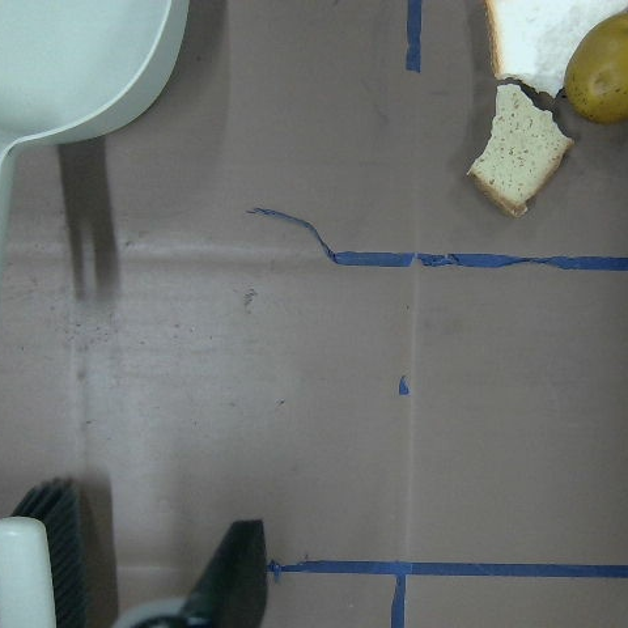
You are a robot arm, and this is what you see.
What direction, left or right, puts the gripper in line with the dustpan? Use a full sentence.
Relative to my fingers, the dustpan is on my left.
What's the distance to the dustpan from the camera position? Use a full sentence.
Looking through the camera, the dustpan is about 432 millimetres away.
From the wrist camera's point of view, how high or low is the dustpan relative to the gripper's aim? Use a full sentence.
To bring the jaws onto the dustpan vertically in the wrist view, the gripper should travel 201 millimetres up.
